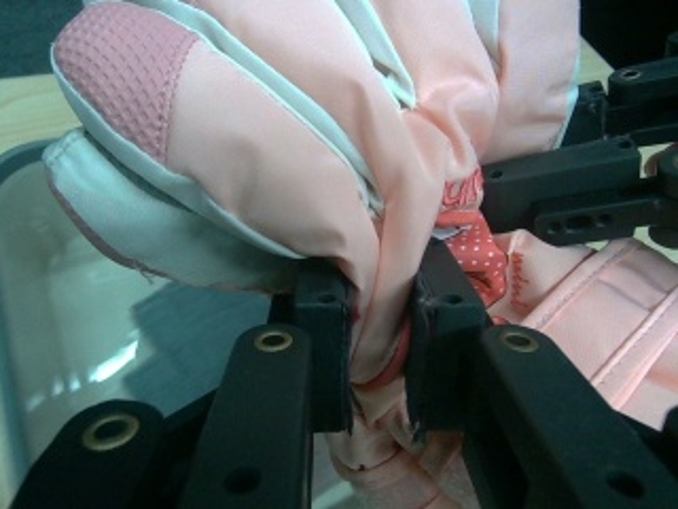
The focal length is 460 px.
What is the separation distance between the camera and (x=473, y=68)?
85 millimetres

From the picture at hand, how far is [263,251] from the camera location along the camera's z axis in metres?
0.09

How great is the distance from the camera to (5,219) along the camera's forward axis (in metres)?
0.24

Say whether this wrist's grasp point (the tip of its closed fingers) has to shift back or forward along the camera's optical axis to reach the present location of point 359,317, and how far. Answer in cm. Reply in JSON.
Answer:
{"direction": "back", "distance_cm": 2.4}

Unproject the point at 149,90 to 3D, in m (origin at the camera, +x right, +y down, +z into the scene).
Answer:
(-0.030, -0.026, 0.071)

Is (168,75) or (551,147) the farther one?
(551,147)

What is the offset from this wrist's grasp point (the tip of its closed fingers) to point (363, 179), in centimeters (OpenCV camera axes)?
(-0.3, -2.0, -2.9)

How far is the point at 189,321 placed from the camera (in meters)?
0.30

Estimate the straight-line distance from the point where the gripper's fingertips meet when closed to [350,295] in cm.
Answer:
2.7

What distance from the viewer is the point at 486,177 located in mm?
96

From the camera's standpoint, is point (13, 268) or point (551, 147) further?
point (13, 268)

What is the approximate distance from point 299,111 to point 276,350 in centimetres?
4.0

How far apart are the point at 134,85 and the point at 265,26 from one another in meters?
0.02

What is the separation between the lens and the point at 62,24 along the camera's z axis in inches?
47.76

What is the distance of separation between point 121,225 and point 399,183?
1.95 inches

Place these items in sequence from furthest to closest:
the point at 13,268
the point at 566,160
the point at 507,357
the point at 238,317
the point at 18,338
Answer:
the point at 238,317
the point at 13,268
the point at 18,338
the point at 566,160
the point at 507,357

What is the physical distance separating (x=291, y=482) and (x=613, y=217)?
3.00 inches

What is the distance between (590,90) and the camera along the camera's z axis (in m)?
0.13

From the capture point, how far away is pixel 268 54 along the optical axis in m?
0.07

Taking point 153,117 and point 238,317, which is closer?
point 153,117

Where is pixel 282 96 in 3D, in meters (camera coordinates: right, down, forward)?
(-0.009, -0.026, 0.076)

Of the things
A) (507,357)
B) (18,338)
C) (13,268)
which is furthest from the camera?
(13,268)

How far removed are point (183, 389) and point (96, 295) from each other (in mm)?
84

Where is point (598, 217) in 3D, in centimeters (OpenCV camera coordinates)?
(5.0, -0.7, 9.0)

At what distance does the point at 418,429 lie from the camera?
85 mm

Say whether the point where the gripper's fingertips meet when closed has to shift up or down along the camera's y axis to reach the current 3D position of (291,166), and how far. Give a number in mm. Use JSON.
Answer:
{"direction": "up", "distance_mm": 21}

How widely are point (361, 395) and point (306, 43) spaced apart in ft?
0.23
